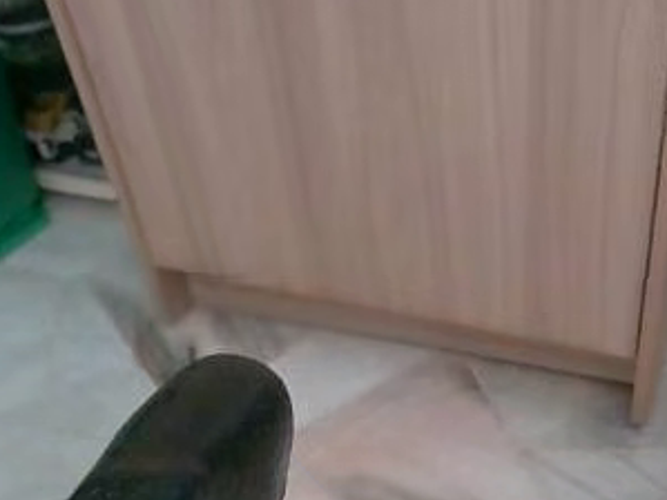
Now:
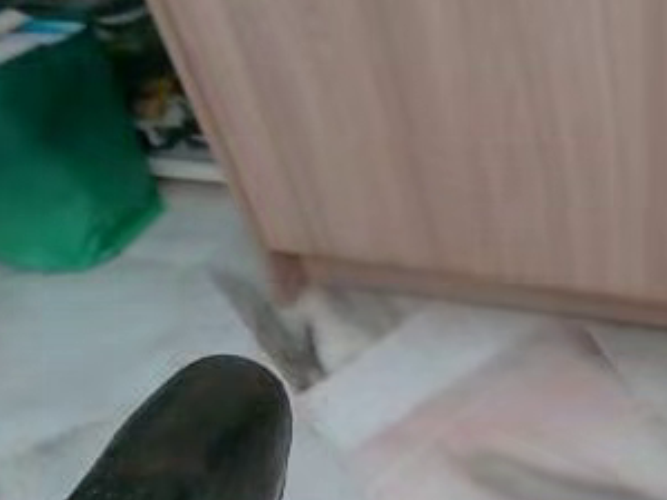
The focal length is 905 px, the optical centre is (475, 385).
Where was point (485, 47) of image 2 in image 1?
[382, 85]
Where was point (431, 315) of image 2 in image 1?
[314, 343]
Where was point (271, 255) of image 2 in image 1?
[157, 273]
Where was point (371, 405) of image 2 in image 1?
hidden
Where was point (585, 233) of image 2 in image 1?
[468, 270]
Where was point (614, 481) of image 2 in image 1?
out of view
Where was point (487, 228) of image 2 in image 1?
[374, 259]
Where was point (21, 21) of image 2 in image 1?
out of view
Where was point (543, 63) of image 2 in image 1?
[436, 104]
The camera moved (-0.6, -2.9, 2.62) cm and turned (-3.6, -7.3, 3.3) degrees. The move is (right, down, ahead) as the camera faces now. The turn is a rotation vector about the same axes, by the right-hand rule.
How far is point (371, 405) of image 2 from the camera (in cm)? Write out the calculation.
Same point in image 1: hidden, so can't triangulate
Depth ≈ 95.7 cm
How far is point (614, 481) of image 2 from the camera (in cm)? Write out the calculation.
Same point in image 1: out of view, so can't triangulate
Depth ≈ 84.3 cm
